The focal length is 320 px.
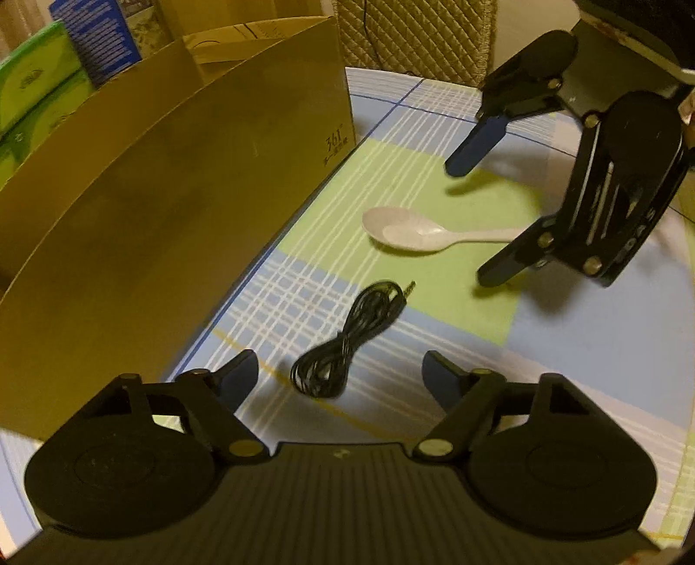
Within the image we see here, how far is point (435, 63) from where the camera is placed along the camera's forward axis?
0.666 m

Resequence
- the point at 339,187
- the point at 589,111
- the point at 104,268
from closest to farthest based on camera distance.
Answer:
the point at 589,111 < the point at 104,268 < the point at 339,187

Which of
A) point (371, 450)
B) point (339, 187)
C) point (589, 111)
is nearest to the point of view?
point (371, 450)

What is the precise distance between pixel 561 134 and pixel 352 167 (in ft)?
0.767

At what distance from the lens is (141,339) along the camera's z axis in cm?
15.8

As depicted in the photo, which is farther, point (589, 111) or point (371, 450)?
point (589, 111)

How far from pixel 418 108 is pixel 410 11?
21.36 inches

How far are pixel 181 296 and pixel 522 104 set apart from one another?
0.227 m

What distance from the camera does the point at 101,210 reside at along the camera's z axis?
112 millimetres

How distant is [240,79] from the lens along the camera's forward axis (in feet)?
0.471

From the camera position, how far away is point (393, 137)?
279 mm

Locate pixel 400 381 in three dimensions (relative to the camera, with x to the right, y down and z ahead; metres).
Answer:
(0.031, 0.055, 0.164)

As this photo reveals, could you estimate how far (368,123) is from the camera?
0.297 metres

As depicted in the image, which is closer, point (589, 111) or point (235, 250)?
point (589, 111)

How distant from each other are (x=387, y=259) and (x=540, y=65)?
0.157m

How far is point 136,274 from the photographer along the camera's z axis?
142 millimetres

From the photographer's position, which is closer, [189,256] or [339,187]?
[189,256]

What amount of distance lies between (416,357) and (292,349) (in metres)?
0.071

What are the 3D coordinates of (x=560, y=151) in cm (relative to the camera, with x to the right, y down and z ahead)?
(21.3, -12.2, 24.6)

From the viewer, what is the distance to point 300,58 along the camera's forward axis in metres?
0.169

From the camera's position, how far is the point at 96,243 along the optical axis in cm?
11.5

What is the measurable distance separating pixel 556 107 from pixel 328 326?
0.184 meters

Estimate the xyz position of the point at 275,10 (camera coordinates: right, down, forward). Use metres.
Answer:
(-0.182, -0.731, 0.650)
